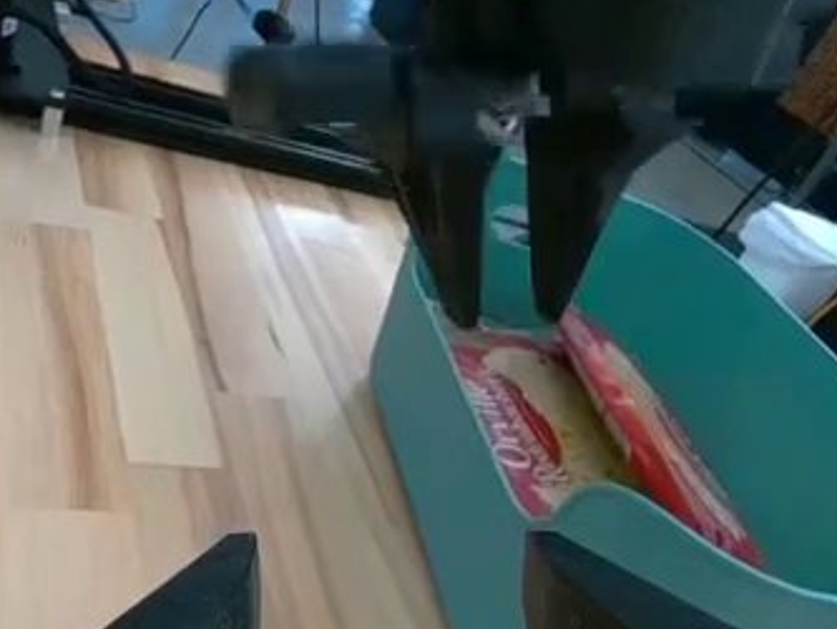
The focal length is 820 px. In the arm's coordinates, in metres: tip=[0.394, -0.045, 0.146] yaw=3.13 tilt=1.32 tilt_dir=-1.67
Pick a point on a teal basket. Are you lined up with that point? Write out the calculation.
Teal basket: pixel (833, 479)
Spot straight below the gripper: below the picture
Offset right in the picture ≈ 0.247 m
Offset up in the picture ≈ 0.195 m
Picture right, in the arm's axes = (cos(yaw), sin(yaw)) = (cos(3.13), sin(3.13)) = (-1.000, 0.012)
Picture up, in the arm's axes = (-sin(yaw), cos(yaw)) = (-0.012, -1.000)
Move = offset right × picture right + offset up × picture up = 0.247 × (-1.000, 0.012) + 0.195 × (-0.012, -1.000) = (-0.249, -0.192) m
Goal = tip + move = (0.394, -0.045) + (-0.249, -0.192) = (0.145, -0.237) m
Distance to move = √((-0.249)² + (-0.192)²) = 0.314 m
Lined up (within 0.02 m)? 0.314 ≥ 0.02, so no
